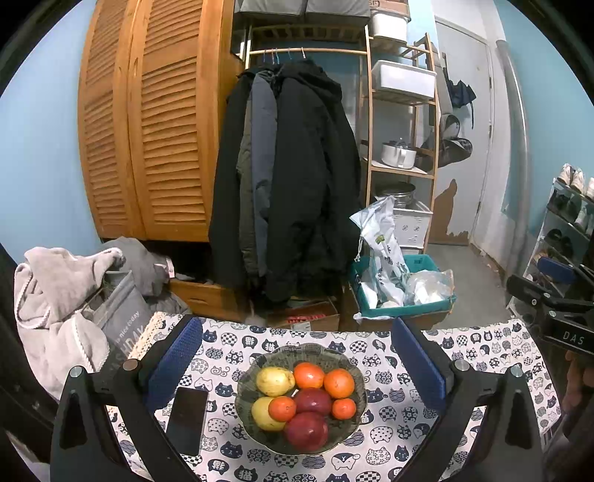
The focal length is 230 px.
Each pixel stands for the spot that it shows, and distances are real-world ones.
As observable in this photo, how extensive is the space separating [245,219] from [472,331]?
731 mm

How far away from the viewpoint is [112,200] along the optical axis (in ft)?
2.418

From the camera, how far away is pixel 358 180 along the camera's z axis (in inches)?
30.64

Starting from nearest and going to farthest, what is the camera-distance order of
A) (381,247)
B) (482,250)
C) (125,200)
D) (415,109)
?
(381,247) → (125,200) → (415,109) → (482,250)

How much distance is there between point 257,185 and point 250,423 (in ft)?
1.849

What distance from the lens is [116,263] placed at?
59.6 centimetres

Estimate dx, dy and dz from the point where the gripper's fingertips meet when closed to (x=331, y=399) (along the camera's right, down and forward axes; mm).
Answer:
(65, 236, 214)

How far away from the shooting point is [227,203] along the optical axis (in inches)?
25.33

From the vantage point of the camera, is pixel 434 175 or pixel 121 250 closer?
pixel 121 250

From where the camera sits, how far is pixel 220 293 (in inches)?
35.56

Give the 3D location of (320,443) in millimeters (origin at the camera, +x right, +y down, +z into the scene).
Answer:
(39, 297, 253)

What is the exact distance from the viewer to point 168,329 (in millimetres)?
506

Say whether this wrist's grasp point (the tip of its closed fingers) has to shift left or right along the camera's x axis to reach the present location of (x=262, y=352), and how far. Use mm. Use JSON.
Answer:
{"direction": "left", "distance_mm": 74}

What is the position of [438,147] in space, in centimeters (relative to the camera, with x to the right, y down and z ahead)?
(56.5, -40.5, 70.5)

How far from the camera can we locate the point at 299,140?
562 mm

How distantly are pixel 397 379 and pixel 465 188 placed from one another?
1.783 m

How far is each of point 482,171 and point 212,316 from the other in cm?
222.3

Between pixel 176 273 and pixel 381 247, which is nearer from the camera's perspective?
pixel 381 247

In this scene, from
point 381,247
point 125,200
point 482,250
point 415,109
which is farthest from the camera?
point 482,250

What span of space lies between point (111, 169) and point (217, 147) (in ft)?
1.713

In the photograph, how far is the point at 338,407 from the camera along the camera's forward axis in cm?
32.3

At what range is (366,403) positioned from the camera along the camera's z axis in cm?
31.7

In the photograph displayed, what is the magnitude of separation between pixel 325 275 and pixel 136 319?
2.050 feet

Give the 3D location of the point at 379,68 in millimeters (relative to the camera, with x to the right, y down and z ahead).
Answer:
(295, -641, 571)

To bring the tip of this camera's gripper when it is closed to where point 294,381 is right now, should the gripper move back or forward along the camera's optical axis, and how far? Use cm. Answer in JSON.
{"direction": "forward", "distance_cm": 24.6}

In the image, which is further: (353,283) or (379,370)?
(353,283)

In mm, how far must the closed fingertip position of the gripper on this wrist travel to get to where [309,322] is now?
741
